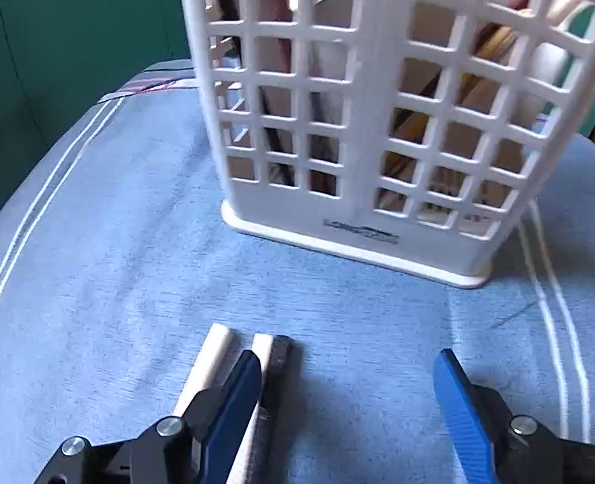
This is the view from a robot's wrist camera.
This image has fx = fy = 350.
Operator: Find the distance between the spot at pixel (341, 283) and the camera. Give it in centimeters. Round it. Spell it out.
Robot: fifteen centimetres
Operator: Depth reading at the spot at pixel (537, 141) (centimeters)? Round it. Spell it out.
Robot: nine centimetres
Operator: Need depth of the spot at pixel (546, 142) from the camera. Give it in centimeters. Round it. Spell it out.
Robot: nine centimetres
